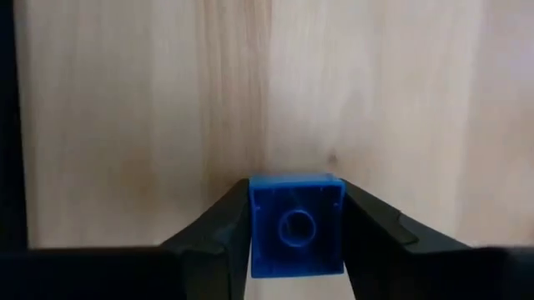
Q: Quick sanity check: is the small blue block located at (297, 224) closer than 1 centimetre to the end effector tips?
A: no
